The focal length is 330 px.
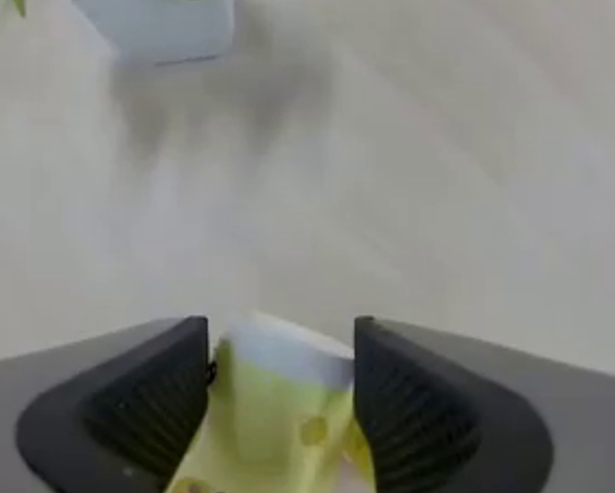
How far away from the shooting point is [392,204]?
16.4 cm

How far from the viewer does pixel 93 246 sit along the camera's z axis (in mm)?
151

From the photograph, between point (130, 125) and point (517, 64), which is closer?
point (130, 125)

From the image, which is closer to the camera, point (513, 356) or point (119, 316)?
point (513, 356)

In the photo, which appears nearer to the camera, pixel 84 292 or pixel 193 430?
pixel 193 430

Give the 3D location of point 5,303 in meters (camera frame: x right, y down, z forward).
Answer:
(-0.163, 0.041, 0.146)

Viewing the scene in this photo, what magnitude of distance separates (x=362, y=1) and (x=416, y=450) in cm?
21.8

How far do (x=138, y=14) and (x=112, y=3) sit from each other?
1.3cm

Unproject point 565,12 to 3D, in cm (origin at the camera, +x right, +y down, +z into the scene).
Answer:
(20.8, -16.5, 18.0)

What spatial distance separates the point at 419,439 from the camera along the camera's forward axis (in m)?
0.08

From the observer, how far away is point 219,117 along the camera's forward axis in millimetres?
157

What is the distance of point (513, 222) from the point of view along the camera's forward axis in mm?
170

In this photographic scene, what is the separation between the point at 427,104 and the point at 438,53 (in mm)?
37

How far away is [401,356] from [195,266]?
10.3cm

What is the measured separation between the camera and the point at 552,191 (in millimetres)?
173

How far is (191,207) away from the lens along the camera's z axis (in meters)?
0.16

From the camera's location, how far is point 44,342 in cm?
14.8
